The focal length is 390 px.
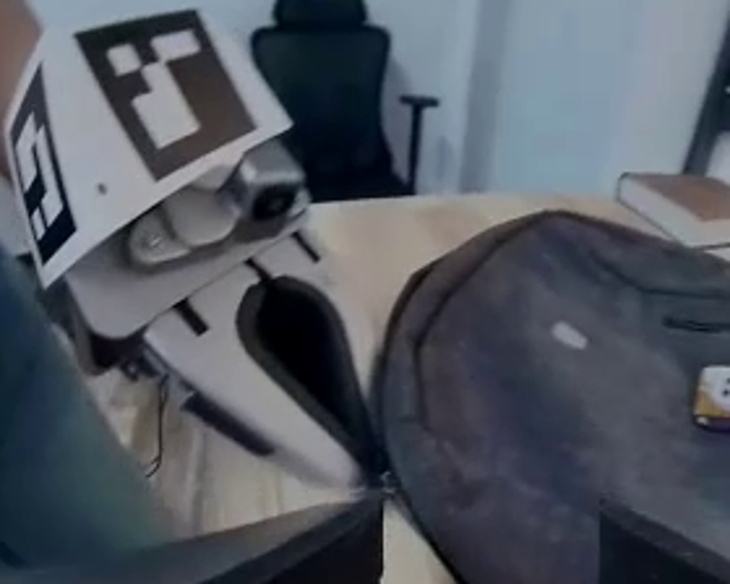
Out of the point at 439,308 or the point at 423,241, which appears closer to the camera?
the point at 439,308

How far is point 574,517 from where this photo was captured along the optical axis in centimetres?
12.9

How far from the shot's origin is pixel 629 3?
61.0 centimetres

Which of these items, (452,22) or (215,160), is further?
(452,22)

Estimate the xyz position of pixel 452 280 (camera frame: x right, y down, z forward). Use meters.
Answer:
(0.055, -0.008, 0.247)

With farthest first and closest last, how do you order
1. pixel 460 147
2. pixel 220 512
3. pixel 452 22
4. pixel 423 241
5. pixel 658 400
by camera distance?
pixel 460 147
pixel 452 22
pixel 423 241
pixel 220 512
pixel 658 400

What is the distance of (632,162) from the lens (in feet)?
2.48

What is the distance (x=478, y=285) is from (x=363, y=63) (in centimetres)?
136.4

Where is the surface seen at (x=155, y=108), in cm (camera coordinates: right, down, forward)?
(-7.1, -5.9, 12.5)

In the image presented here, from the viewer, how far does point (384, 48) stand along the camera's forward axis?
132.9 cm

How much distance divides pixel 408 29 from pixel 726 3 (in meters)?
1.11

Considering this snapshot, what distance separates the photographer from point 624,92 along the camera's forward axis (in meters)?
0.68

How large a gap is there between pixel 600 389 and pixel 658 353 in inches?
2.40

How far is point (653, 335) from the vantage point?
0.21 metres

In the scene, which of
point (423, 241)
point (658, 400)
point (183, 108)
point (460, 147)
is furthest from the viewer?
point (460, 147)

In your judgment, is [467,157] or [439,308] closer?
[439,308]

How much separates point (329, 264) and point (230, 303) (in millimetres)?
51

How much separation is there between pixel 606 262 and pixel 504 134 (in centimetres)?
121.0

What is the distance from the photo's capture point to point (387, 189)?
51.55 inches

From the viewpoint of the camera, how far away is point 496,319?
225 mm

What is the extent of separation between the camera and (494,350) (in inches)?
8.06

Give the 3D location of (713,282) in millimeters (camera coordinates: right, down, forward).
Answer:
(258, -10, 220)

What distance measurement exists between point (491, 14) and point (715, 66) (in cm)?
74.1
